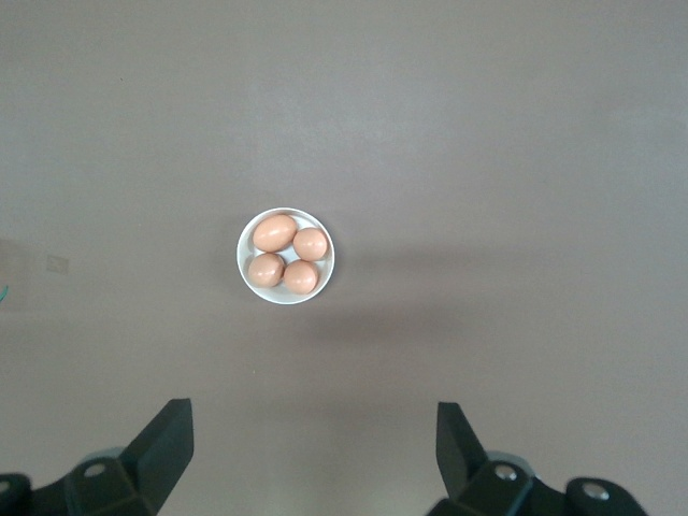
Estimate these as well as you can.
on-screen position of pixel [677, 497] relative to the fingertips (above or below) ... below
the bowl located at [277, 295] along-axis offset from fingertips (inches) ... 14
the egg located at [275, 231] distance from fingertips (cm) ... 36
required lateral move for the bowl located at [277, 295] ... left
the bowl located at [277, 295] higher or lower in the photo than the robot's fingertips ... higher
